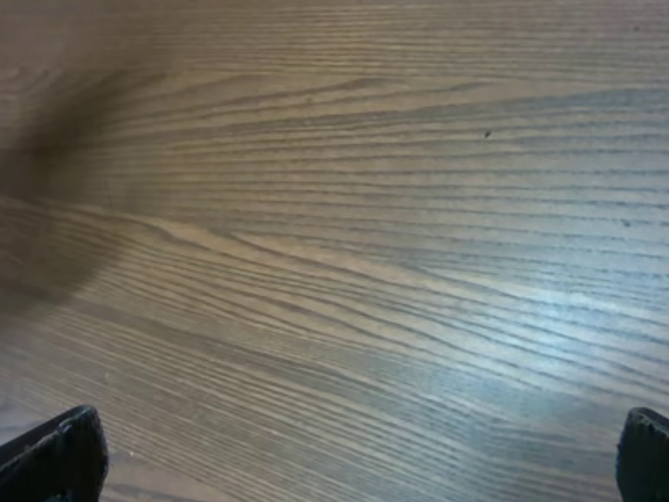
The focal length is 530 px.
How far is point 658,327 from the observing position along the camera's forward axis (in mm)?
255

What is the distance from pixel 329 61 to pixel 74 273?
258mm

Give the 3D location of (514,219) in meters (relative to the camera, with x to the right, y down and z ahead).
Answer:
(0.102, -0.018, 0.295)

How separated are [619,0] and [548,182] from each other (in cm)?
11.6

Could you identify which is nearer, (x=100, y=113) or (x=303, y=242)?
(x=303, y=242)

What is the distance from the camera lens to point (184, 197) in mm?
397

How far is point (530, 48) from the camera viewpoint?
31.2 cm

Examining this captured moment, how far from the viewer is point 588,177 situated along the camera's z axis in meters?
0.284

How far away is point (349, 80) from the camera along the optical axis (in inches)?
14.16

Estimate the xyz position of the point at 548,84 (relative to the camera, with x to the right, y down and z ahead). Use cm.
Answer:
(12.6, -9.8, 30.3)

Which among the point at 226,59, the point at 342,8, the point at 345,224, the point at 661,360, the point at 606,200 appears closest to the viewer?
the point at 661,360

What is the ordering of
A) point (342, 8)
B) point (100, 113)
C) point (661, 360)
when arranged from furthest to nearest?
point (100, 113) > point (342, 8) > point (661, 360)

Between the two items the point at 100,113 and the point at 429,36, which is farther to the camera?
the point at 100,113

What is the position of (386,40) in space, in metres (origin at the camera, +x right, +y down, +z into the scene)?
(0.036, -0.143, 0.354)

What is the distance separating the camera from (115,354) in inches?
15.43

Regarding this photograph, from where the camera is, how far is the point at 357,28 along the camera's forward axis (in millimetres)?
366

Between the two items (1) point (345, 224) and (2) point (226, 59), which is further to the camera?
(2) point (226, 59)

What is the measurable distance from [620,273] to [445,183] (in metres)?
0.108

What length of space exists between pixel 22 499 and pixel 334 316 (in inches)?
10.09

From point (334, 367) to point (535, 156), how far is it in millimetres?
171

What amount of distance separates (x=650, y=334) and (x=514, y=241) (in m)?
0.082

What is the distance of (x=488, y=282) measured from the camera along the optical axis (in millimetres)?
294

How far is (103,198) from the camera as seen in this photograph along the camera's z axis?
43.0 centimetres
